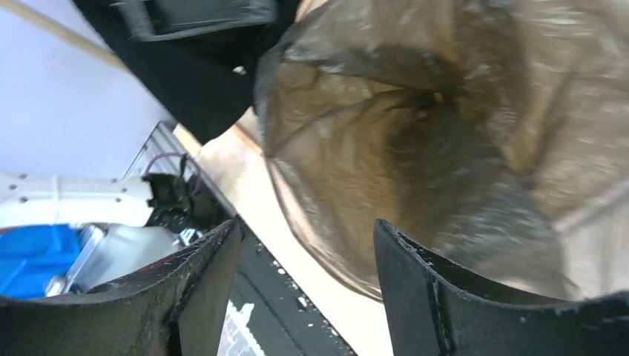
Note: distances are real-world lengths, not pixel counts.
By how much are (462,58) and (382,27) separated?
7.4 centimetres

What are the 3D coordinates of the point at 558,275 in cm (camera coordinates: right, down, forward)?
(11.8, 4.6, 15.4)

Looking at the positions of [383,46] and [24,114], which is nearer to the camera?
[383,46]

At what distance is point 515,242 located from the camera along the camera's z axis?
16.0 centimetres

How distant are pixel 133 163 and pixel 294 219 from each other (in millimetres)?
724

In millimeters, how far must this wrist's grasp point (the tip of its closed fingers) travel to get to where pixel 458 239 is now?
88

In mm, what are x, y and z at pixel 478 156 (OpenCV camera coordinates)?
(104, -15, 201)

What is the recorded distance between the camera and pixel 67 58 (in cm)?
58.5

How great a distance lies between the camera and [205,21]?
0.20m

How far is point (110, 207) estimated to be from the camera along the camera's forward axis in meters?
0.45

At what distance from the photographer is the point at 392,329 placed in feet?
0.38

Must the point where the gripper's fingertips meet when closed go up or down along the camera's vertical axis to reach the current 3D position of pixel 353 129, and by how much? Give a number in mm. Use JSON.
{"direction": "up", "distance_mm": 62}

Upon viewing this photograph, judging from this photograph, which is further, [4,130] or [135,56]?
[4,130]

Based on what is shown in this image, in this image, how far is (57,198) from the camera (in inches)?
15.94

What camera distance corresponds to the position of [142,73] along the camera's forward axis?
13.96 inches

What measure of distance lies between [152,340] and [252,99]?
441 mm

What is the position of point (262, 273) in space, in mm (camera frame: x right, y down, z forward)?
(-89, 157, 541)

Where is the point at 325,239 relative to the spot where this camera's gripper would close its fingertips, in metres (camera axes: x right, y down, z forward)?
(0.011, 0.018, 0.061)

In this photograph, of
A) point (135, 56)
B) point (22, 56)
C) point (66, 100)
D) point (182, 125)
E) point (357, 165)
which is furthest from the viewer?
point (66, 100)

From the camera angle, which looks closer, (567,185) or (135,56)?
(567,185)

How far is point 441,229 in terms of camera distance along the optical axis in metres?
0.19

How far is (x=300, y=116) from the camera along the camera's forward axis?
0.831 ft

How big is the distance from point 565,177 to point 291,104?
0.602 feet

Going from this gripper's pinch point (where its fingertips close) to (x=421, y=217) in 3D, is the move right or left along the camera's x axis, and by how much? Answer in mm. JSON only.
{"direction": "right", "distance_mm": 72}

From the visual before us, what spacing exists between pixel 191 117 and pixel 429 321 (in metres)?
0.41

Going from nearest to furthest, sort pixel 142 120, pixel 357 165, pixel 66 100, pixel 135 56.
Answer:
pixel 357 165
pixel 135 56
pixel 66 100
pixel 142 120

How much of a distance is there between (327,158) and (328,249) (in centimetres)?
6.9
